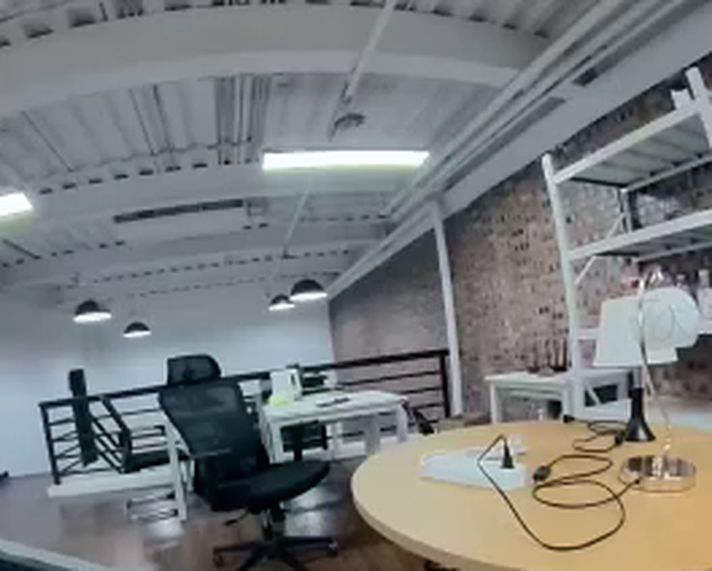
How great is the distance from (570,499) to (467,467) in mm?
226

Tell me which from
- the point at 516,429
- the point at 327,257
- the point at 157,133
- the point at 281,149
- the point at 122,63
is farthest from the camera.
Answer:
the point at 327,257

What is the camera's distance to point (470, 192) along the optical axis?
4.096 meters

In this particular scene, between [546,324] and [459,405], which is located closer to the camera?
[546,324]

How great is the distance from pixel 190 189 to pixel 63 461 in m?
3.201

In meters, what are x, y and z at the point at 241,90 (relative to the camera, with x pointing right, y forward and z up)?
(-0.768, 2.884, 1.439)

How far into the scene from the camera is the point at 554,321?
3156 mm

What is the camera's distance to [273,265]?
557.6 centimetres

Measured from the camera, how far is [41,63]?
165.2 centimetres

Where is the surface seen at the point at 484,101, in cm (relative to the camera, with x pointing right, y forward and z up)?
(105.4, 340.2, 152.9)

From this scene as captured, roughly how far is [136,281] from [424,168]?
390.0cm

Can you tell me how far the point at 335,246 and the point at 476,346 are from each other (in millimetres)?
2421

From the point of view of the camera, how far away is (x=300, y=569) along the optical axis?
153.2 centimetres

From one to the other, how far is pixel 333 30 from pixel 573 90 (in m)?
1.694

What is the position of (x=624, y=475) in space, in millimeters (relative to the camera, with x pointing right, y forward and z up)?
(533, 677, -327)

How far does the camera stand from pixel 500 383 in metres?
2.844

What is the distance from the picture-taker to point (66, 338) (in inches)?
191.01

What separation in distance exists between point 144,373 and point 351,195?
3465 mm

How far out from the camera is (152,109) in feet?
9.180

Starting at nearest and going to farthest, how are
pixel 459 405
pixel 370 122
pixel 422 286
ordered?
pixel 370 122 → pixel 459 405 → pixel 422 286

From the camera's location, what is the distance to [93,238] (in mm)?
4513

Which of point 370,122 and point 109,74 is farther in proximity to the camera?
point 370,122

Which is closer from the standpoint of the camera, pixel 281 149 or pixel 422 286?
pixel 281 149
